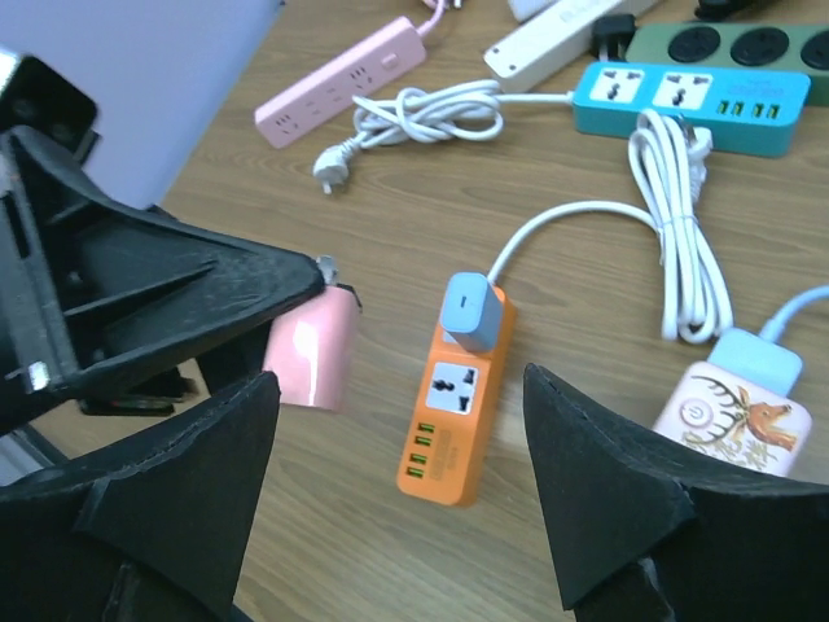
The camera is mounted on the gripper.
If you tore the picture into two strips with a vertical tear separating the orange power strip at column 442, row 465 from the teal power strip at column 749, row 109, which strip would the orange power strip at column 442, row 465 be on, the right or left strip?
left
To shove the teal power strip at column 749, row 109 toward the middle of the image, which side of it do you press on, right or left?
right
